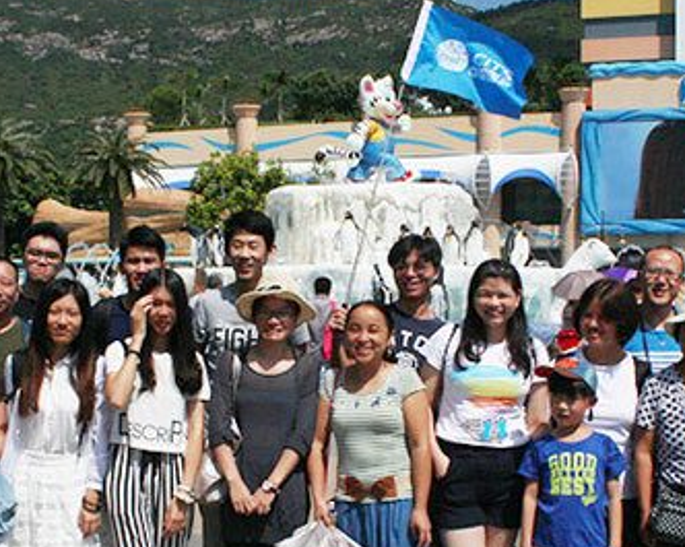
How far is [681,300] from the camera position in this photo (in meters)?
4.57

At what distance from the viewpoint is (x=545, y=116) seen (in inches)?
2334

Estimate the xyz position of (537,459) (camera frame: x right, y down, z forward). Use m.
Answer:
(0.74, 0.71, 4.23)

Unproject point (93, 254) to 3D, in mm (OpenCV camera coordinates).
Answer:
(-13335, -943, 61013)

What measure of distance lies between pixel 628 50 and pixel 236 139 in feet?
71.5

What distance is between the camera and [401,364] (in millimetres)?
4380

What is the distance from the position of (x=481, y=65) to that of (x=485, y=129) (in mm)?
44550

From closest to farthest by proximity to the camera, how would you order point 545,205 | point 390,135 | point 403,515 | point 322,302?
point 403,515 < point 322,302 < point 390,135 < point 545,205

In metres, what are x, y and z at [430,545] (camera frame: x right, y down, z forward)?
(0.35, 1.08, 4.39)

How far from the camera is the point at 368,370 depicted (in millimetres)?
4328

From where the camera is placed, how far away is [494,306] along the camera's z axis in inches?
173

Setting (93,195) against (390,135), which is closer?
(390,135)

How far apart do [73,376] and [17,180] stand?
2010 inches

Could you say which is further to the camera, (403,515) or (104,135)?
(104,135)

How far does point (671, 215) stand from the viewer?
49.4 metres

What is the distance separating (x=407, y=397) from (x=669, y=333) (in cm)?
118

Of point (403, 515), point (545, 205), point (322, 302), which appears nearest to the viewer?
point (403, 515)

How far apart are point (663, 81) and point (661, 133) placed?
2723 millimetres

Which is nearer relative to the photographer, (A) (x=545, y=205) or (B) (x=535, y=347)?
(B) (x=535, y=347)

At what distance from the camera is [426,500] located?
14.0 feet

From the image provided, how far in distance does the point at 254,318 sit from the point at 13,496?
118 cm

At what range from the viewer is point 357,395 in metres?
4.31

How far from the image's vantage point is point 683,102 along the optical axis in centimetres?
5099
